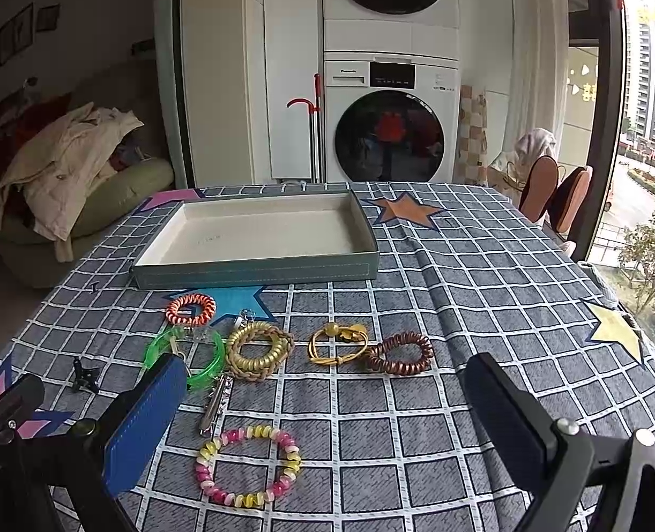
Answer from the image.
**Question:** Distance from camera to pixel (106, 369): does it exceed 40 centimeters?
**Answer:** No.

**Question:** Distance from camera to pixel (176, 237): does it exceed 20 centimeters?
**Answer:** Yes.

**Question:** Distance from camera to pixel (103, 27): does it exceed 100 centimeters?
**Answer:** Yes.

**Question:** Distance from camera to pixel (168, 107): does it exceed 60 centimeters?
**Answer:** Yes.

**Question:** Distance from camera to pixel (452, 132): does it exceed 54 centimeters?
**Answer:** Yes.

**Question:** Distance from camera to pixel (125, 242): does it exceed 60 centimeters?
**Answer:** No.

